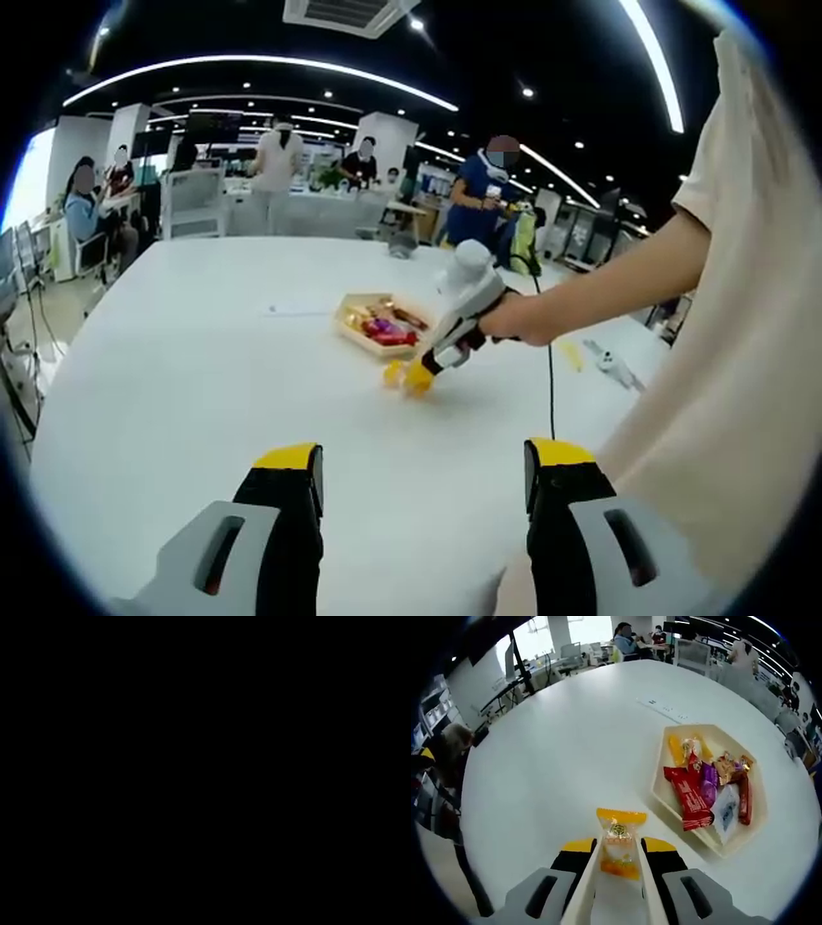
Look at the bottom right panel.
Query: How much distance lies between the thin white strip seen at 663,706 and the surface at 626,688, point to point?
A. 7.3 cm
B. 14.7 cm
Result: B
Query: For the surface at 722,748 and the surface at 632,865, how much farther from the camera is the first?
A. 12.3 cm
B. 8.7 cm
Result: B
Query: Give me the range from the camera to the thin white strip seen at 663,706.
A. 54.5 cm
B. 28.5 cm
C. 14.9 cm
D. 104.1 cm
Result: B
Query: Between the white table seen at 552,757 and the cream hexagonal tray seen at 668,791, which is at greater depth?
A. the cream hexagonal tray
B. the white table
Result: B
